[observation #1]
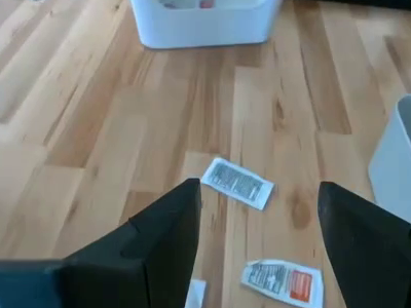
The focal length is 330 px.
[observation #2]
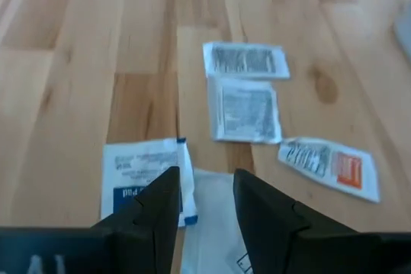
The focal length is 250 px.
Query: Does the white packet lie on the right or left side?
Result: right
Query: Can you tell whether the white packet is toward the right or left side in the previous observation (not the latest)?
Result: right
